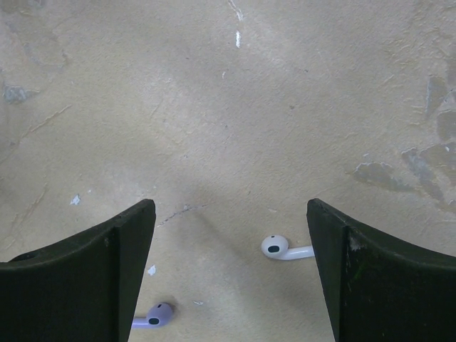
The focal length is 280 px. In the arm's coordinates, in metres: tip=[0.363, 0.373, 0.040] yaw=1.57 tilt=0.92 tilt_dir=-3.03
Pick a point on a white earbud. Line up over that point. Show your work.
White earbud: at (276, 246)
Spot straight below the gripper: (236, 200)
Offset right in the picture ≈ 0.025 m
Offset up in the picture ≈ -0.027 m
Picture right, in the arm's axes = (cos(yaw), sin(yaw)) = (cos(1.57), sin(1.57)) = (0.001, 1.000)
Picture up, in the arm's axes = (-sin(yaw), cos(yaw)) = (-1.000, 0.001)
Move = offset right · picture right + offset up · picture up = 0.025 · (0.001, 1.000) + (-0.027) · (-1.000, 0.001) = (0.027, 0.025) m
New position = tip + move = (0.363, 0.373) + (0.027, 0.025) = (0.390, 0.398) m
Length of the move = √(0.027² + 0.025²) = 0.037 m
Lined up already (within 0.02 m)? 0.037 ≥ 0.02, so no
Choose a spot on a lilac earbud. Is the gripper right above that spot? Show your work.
Lilac earbud: at (155, 313)
Spot straight below the gripper: (236, 200)
Offset right in the picture ≈ -0.049 m
Offset up in the picture ≈ -0.069 m
Picture right, in the arm's axes = (cos(yaw), sin(yaw)) = (cos(1.57), sin(1.57)) = (0.001, 1.000)
Picture up, in the arm's axes = (-sin(yaw), cos(yaw)) = (-1.000, 0.001)
Move = offset right · picture right + offset up · picture up = -0.049 · (0.001, 1.000) + (-0.069) · (-1.000, 0.001) = (0.069, -0.049) m
New position = tip + move = (0.363, 0.373) + (0.069, -0.049) = (0.432, 0.324) m
Length of the move = √(0.069² + (-0.049)²) = 0.085 m
Lined up (within 0.02 m)? 0.085 ≥ 0.02, so no
